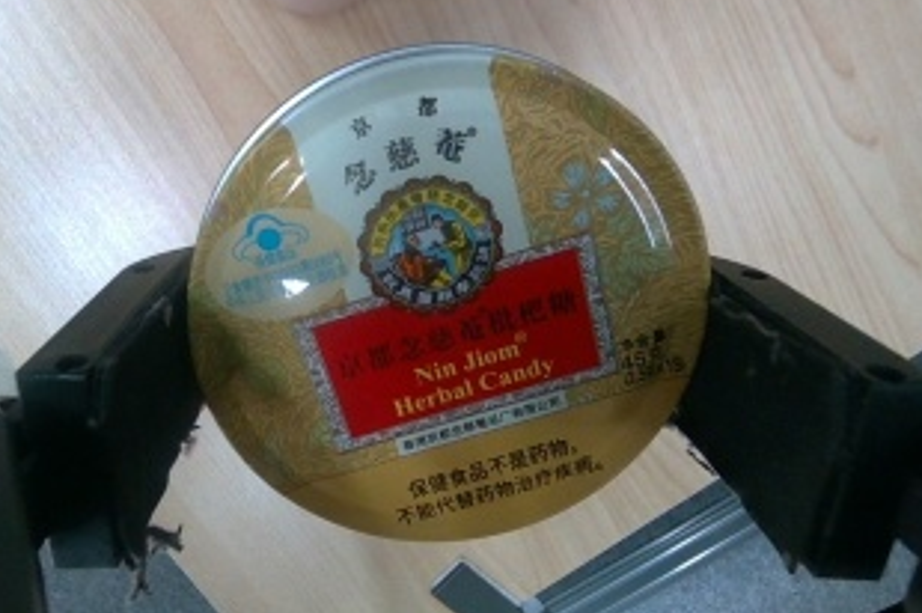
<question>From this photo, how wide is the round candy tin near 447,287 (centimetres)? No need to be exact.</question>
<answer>7cm</answer>
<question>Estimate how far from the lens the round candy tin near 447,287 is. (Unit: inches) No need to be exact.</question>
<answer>3in</answer>
